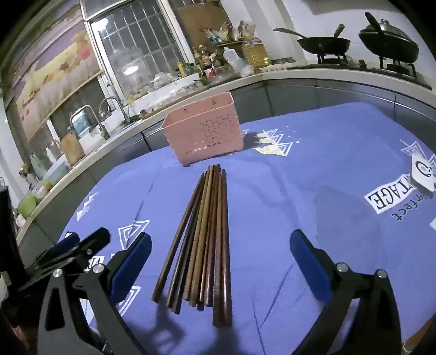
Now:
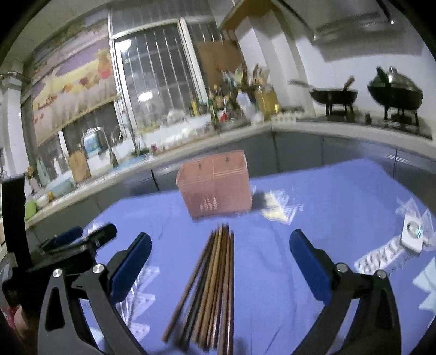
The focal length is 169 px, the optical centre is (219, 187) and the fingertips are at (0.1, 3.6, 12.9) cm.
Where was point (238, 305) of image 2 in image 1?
[234, 248]
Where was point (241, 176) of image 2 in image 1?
[229, 114]
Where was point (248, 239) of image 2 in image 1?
[242, 175]
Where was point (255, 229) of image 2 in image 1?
[249, 165]
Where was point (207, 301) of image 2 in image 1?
[198, 247]
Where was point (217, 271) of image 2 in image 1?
[208, 212]
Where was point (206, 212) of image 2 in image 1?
[197, 158]
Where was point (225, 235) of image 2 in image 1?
[216, 174]
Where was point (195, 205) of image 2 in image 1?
[184, 150]
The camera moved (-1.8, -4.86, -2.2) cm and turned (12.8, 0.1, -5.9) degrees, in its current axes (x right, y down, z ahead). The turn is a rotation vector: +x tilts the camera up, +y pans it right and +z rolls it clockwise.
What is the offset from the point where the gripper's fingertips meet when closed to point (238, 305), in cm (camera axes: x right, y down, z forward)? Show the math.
Match in image 1: (234, 248)
Lens distortion: too large to triangulate
Depth by eye ≈ 18.5 cm
Right of the camera ≈ 2.6 cm
Down from the camera ≈ 15.8 cm
Offset = (right, down, depth) - fingertips = (2.6, 15.8, 18.5) - (0.1, 3.6, 12.9) = (2.5, 12.2, 5.6) cm
Between the fingers? no
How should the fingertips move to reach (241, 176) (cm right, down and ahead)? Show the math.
Match in image 1: (229, 114)
Lens distortion: too large to triangulate
Depth by eye ≈ 36.7 cm
Right of the camera ≈ 4.9 cm
Down from the camera ≈ -2.3 cm
Offset = (right, down, depth) - fingertips = (4.9, -2.3, 36.7) - (0.1, 3.6, 12.9) = (4.8, -5.9, 23.8) cm
Between the fingers? no
